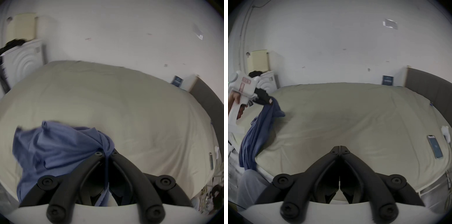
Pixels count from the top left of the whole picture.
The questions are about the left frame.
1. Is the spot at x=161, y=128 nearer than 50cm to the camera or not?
yep
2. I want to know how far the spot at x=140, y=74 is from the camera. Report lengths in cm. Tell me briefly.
The z-distance from the camera to the spot at x=140, y=74 is 69.1cm.
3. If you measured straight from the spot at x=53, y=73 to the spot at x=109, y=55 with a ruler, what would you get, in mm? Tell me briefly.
The vector from the spot at x=53, y=73 to the spot at x=109, y=55 has a length of 659mm.
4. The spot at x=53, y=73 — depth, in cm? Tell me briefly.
The spot at x=53, y=73 is at a depth of 46.0cm.
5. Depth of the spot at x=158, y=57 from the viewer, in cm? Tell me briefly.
The z-distance from the camera to the spot at x=158, y=57 is 79.1cm.
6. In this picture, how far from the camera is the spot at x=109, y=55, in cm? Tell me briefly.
The spot at x=109, y=55 sits 81.9cm from the camera.
